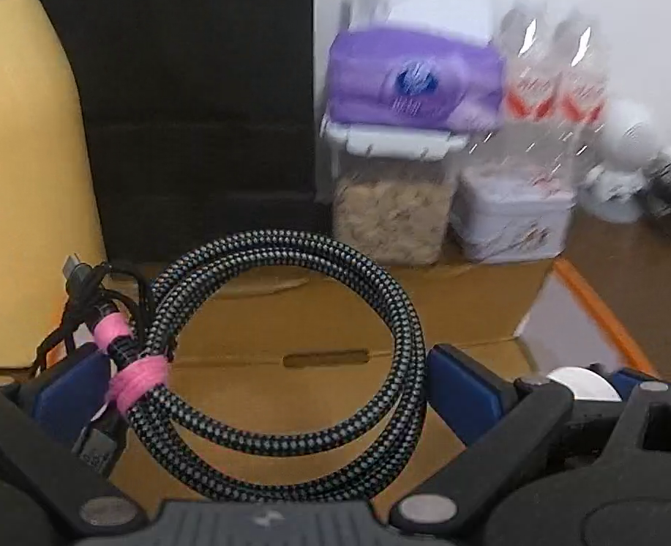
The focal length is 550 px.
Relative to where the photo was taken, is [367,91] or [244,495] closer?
[244,495]

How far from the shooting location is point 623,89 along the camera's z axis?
0.56m

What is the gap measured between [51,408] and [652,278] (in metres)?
0.54

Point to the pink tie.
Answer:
(135, 380)

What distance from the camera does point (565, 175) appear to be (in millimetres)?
563

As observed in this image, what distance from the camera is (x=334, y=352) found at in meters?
0.38

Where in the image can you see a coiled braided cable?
(289,372)

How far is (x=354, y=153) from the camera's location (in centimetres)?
42.4

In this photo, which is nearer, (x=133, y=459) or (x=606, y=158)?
(x=133, y=459)

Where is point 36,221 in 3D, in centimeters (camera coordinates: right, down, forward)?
(-18.6, -2.9, 30.6)

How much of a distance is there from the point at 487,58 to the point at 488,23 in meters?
0.06

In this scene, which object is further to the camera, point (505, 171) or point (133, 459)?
point (505, 171)

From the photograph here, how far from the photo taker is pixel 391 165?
0.43 meters

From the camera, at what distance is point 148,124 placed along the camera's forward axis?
410 millimetres

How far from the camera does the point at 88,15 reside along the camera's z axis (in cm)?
35.8

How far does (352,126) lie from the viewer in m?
0.41

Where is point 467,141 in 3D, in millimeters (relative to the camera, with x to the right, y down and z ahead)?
(107, -102, 421)

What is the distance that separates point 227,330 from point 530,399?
0.28 meters

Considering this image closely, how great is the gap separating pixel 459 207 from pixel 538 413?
0.43m
